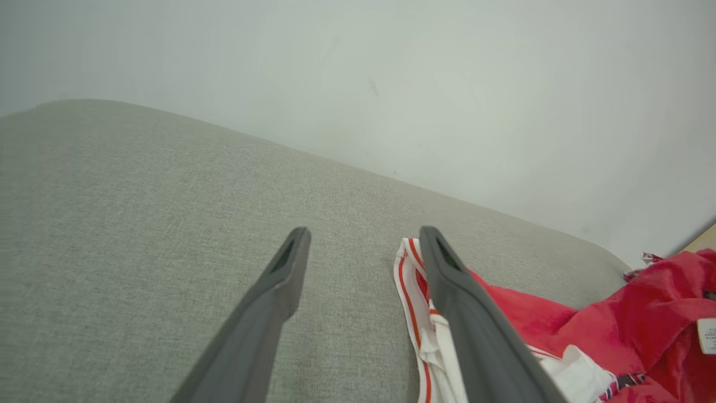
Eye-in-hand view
measured depth of the point at (111, 291) = 6 inches
measured depth of the point at (630, 257) = 41 inches
measured depth of the point at (98, 138) = 10 inches
measured depth of the point at (261, 148) = 14 inches
measured depth of the point at (263, 186) = 11 inches
measured depth of the point at (243, 111) = 24 inches
